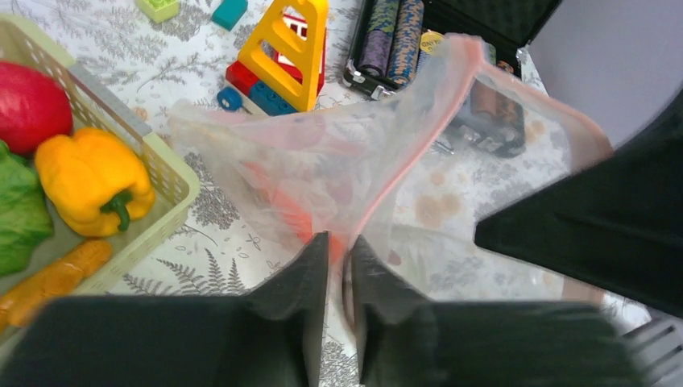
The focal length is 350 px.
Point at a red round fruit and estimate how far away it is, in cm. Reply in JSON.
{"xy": [36, 118], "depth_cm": 26.2}
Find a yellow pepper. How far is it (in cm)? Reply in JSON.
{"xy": [96, 183], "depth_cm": 25.6}
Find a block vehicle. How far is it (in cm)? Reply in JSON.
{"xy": [295, 23], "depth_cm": 33.9}
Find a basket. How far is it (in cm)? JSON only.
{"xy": [29, 48], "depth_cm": 27.7}
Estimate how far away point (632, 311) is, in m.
0.550
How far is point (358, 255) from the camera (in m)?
0.113
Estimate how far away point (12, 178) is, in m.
0.250
